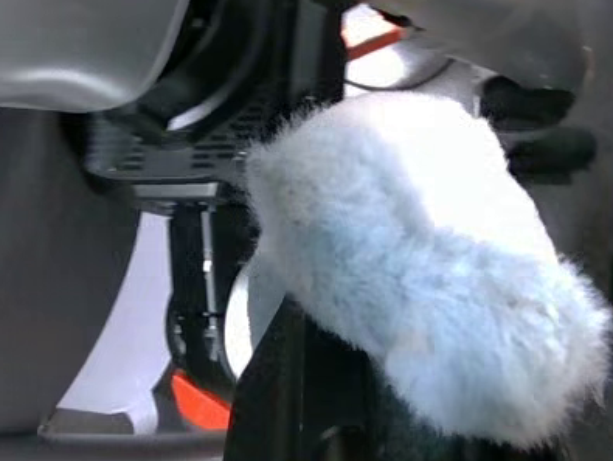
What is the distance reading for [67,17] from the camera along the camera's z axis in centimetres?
13.9

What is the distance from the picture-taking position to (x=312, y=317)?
0.230ft

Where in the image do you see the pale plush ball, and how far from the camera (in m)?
(421, 255), 0.063 m

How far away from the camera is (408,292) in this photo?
63 millimetres

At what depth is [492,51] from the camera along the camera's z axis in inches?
17.16

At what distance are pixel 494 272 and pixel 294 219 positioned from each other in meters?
0.023

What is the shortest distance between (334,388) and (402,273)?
0.047 ft

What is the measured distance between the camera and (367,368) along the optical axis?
68mm

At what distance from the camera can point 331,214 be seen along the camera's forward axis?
6.7 centimetres

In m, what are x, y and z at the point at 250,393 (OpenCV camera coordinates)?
(-0.006, 0.017, 0.067)

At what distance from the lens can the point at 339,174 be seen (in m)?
0.069

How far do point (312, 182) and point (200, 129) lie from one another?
14.1cm

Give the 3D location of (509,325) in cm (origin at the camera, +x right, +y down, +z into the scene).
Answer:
(2.0, 0.9, 5.9)

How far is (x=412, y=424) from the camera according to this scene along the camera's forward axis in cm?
6.6
